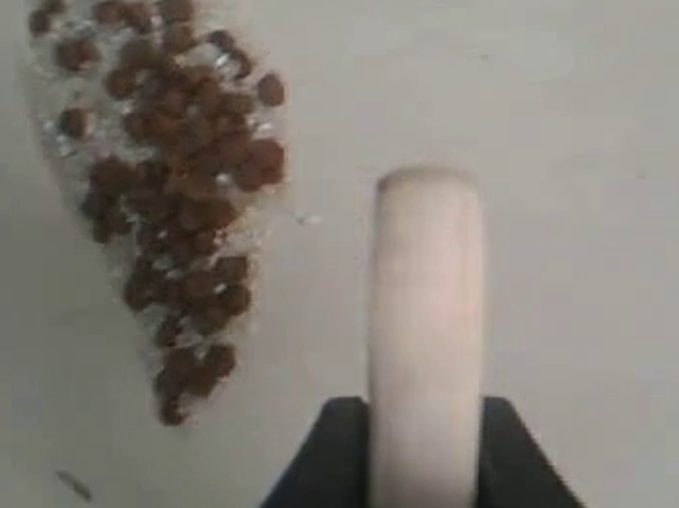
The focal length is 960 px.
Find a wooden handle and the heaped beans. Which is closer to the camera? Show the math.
Wooden handle: at (428, 298), depth ~ 8.8 cm
Heaped beans: at (174, 143), depth ~ 24.4 cm
Depths: 8.8 < 24.4
Answer: wooden handle
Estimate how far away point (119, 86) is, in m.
0.25
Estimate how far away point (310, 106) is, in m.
0.24
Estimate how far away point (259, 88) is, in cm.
24.3
